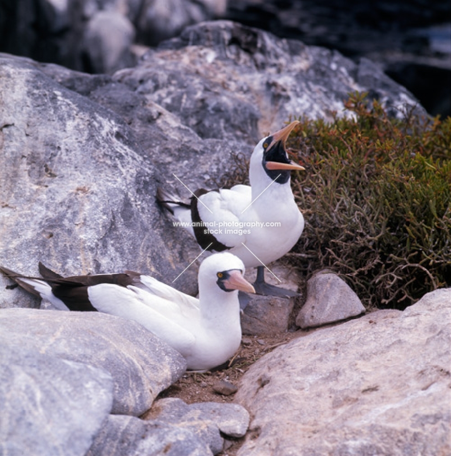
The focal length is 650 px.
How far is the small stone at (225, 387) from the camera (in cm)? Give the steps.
Endpoints: (213, 385), (237, 391)
Real span ≈ 15.5 cm
Span in pixels = sqrt((237 - 213)^2 + (391 - 385)^2) = 25 px
Depth = focal length * real span / span in pixels = 650 * 15.5 / 25 = 403.0 cm
